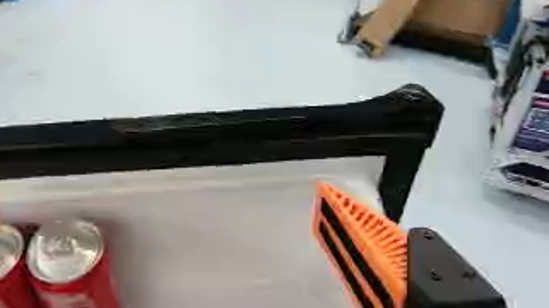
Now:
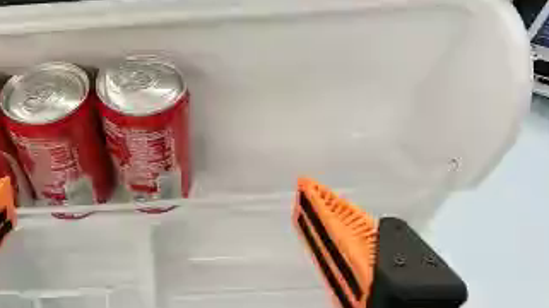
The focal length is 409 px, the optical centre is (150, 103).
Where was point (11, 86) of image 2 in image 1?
out of view
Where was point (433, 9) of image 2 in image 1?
[313, 184]
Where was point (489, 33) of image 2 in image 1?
hidden
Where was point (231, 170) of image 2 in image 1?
out of view
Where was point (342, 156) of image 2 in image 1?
[267, 303]
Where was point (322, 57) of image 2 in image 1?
[229, 219]
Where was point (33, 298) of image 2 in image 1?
out of view
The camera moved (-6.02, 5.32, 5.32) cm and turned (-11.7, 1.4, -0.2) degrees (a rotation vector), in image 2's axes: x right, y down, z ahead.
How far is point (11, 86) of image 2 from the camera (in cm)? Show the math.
Match in image 1: out of view, so can't triangulate
Estimated depth ~ 24.5 cm
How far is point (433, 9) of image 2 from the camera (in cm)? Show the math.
Match in image 1: (313, 184)
Lens distortion: small
Without the rotation = (313, 184) rotated by (11.7, -1.4, 0.2) degrees = (298, 100)
Disparity in x = 298 - 433 = -135 px
Pixels from centre = 298 - 150 = 148 px
Depth = (focal length * move right - pixels from centre * move ahead) / disparity = (409 * (-6.02) - 148 * 5.32) / (-135) = (-2462.18 - 787.36) / (-135) = -3249.54 / (-135) = 24.1 cm
